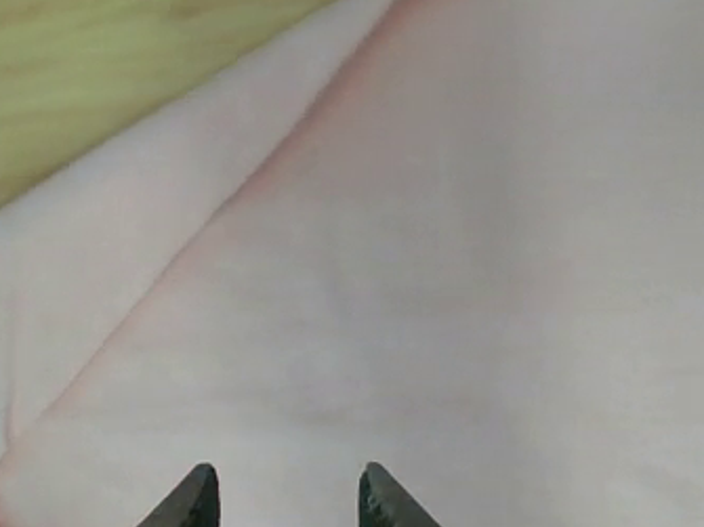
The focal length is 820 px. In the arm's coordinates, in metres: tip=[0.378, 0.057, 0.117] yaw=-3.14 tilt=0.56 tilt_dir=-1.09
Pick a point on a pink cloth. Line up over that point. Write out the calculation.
Pink cloth: at (583, 227)
Where the gripper would land: (387, 328)
Offset right in the picture ≈ 0.050 m
Offset up in the picture ≈ 0.032 m
Picture right, in the arm's axes = (cos(yaw), sin(yaw)) = (cos(-3.14), sin(-3.14)) = (-1.000, -0.002)
Picture up, in the arm's axes = (-sin(yaw), cos(yaw)) = (0.002, -1.000)
Move = offset right · picture right + offset up · picture up = 0.050 · (-1.000, -0.002) + 0.032 · (0.002, -1.000) = (-0.050, -0.032) m
New position = tip + move = (0.378, 0.057) + (-0.050, -0.032) = (0.328, 0.025) m
Length of the move = √((-0.050)² + (-0.032)²) = 0.059 m
Lined up to begin with (within 0.02 m)? 0.059 ≥ 0.02, so no
